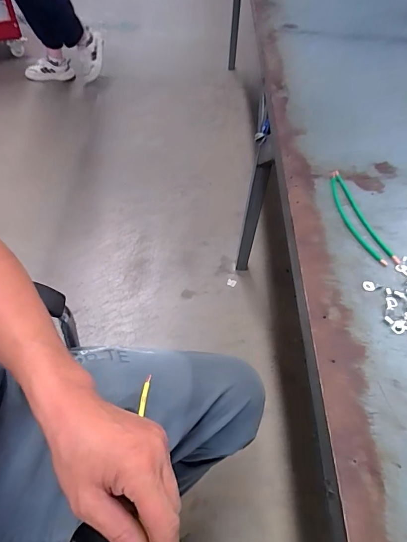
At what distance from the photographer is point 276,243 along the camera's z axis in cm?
112.9

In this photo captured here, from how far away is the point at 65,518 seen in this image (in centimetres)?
41.2

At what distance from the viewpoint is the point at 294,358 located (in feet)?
3.517

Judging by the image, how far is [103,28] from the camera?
2.399 meters

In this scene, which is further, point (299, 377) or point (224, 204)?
point (224, 204)

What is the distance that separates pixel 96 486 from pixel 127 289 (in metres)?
0.946

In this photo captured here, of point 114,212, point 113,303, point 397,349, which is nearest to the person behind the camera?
point 397,349

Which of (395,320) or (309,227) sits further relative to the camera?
(309,227)

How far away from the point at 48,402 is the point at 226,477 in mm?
734

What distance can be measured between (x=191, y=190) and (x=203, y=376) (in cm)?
106.9

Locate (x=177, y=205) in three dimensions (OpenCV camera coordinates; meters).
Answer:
(-0.107, -0.270, 1.485)

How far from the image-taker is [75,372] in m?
0.337

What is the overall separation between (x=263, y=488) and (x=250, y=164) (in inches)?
47.31

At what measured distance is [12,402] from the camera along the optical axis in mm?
423

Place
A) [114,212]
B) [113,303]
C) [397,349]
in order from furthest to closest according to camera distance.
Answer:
[114,212] > [113,303] > [397,349]

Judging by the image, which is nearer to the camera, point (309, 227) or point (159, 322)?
point (309, 227)

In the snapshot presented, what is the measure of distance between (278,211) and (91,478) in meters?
0.880

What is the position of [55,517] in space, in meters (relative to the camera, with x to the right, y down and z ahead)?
(-0.165, 0.276, 0.402)

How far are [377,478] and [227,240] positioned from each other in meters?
1.036

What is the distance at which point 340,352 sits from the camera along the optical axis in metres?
0.426

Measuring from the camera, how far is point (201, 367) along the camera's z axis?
544 mm

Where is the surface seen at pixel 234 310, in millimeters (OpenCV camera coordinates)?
(101, 128, 1171)

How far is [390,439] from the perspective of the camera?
37.3 cm
